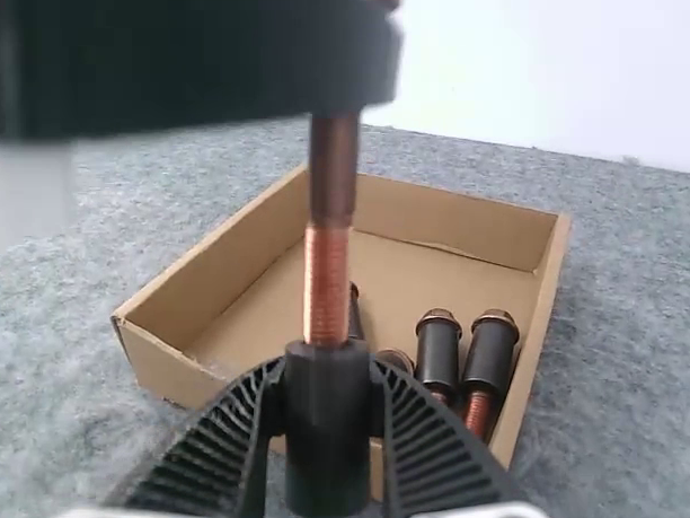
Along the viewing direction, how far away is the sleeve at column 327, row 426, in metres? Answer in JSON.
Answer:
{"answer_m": 0.105}
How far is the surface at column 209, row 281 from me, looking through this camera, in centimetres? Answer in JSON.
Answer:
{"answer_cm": 23.5}
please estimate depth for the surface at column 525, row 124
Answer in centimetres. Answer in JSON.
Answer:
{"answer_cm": 38.5}
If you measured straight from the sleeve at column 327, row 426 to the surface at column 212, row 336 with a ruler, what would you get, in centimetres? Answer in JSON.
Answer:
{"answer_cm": 14.7}
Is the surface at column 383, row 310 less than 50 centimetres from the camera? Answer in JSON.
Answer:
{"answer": true}
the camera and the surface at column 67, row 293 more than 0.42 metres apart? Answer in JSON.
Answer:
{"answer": false}
